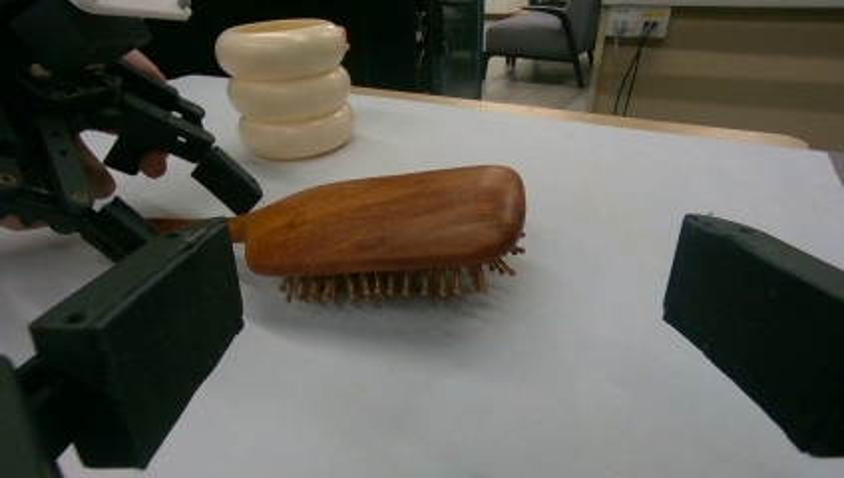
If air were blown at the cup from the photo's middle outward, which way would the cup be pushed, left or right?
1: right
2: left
2
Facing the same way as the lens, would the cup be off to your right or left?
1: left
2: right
1
